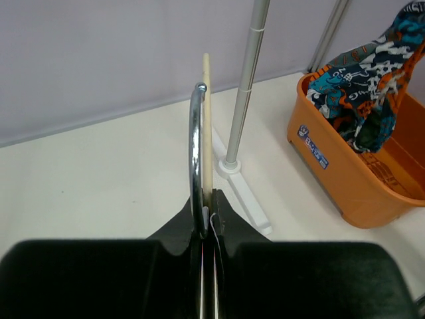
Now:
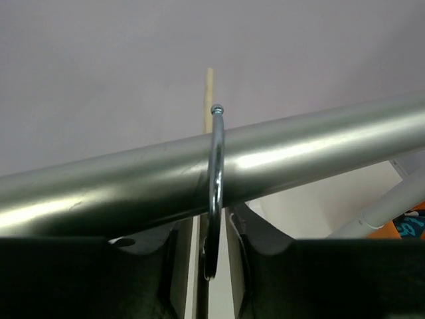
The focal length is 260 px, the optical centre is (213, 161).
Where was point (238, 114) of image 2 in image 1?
[174, 37]
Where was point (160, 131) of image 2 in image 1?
[109, 56]
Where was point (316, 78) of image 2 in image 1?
out of view
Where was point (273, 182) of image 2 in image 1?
moved
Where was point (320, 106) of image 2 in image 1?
[242, 29]
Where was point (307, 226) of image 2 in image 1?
[249, 130]
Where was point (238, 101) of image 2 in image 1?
[171, 22]
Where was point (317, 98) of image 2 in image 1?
[237, 19]
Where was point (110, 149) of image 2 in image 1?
[67, 77]
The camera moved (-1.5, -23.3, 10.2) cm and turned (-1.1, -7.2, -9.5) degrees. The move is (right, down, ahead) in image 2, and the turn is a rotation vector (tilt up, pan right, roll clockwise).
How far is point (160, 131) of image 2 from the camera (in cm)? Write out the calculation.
Match in image 1: (109, 56)
Lens distortion: small
With the camera's turn undone = (109, 56) rotated by (1.1, 7.2, 9.5) degrees = (163, 41)
Disparity in y = 41 − 131 = -90 px
Pixels from centre = 41 − 161 = -120 px
Depth = (focal length × move down − pixels from centre × move ahead) ÷ disparity = (260 × (-23.3) − (-120) × 10.2) ÷ (-90) = (-6058 − (-1224)) ÷ (-90) = -4834 ÷ (-90) = 53.7 cm
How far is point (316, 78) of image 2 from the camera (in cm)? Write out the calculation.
Match in image 1: out of view, so can't triangulate
Estimated depth ≈ 51.7 cm
